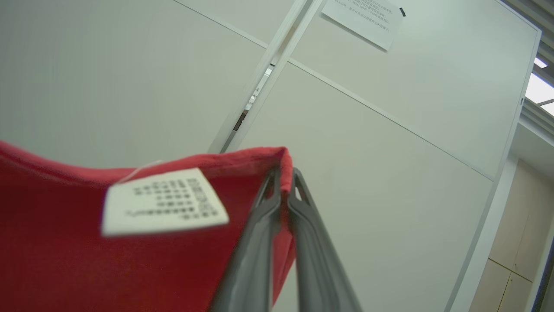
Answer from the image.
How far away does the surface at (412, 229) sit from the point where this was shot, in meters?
Approx. 0.638 meters
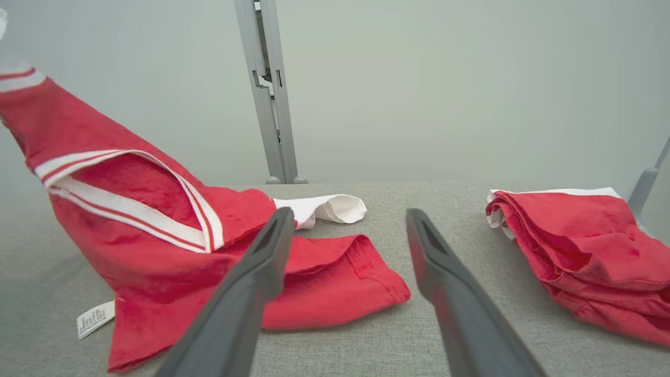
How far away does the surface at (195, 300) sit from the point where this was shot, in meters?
Approx. 0.234 meters
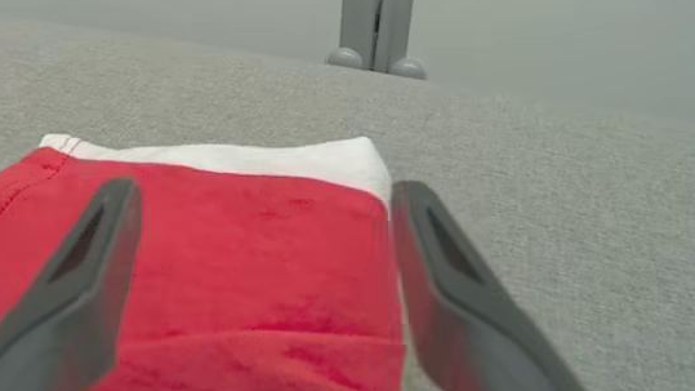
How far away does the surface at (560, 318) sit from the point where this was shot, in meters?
Approx. 0.252 meters
